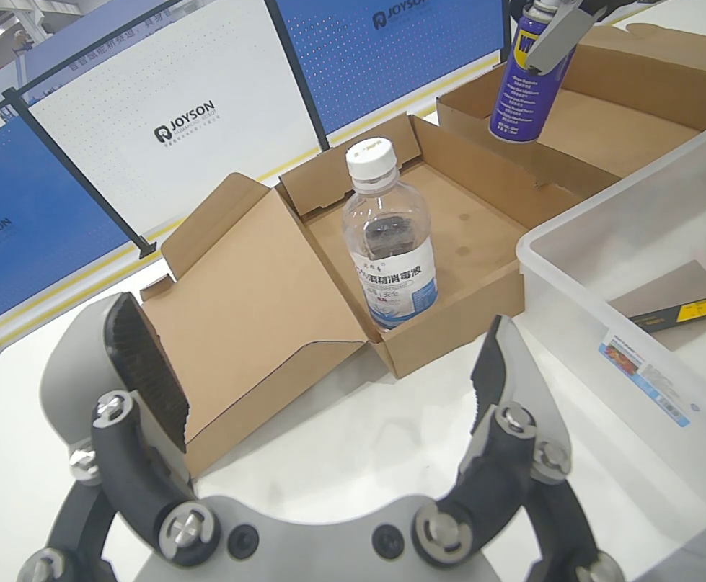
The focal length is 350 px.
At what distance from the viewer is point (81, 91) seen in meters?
1.737

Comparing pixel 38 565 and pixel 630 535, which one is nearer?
pixel 38 565

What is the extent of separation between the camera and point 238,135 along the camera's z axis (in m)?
2.215

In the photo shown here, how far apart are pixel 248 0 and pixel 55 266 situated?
2140 millimetres

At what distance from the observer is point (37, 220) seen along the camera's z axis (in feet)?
6.536

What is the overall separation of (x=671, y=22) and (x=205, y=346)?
3.132ft

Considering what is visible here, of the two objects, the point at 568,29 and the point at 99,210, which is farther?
the point at 99,210

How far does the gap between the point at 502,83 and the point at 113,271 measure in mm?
2660

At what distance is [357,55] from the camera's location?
2.206m

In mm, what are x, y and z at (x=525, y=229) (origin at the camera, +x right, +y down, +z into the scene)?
(184, -66, 387)

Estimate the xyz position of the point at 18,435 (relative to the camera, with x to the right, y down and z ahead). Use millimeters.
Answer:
(-442, 192, 390)

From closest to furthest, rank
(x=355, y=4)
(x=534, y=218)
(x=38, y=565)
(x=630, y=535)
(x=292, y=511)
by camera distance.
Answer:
(x=38, y=565) → (x=630, y=535) → (x=292, y=511) → (x=534, y=218) → (x=355, y=4)

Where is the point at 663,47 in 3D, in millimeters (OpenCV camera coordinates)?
(459, -359, 510)

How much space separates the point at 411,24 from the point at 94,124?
6.750 ft

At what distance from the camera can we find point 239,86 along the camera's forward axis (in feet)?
6.727

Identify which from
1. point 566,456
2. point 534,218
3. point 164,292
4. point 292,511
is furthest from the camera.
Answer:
point 164,292

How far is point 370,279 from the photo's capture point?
0.905 ft

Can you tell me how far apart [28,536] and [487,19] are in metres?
3.205

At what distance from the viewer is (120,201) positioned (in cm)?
215.6

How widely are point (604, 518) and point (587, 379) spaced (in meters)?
0.093

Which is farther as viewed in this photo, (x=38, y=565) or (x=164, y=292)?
(x=164, y=292)

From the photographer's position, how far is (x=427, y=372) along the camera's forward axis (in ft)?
1.025

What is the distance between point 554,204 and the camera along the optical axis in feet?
1.111
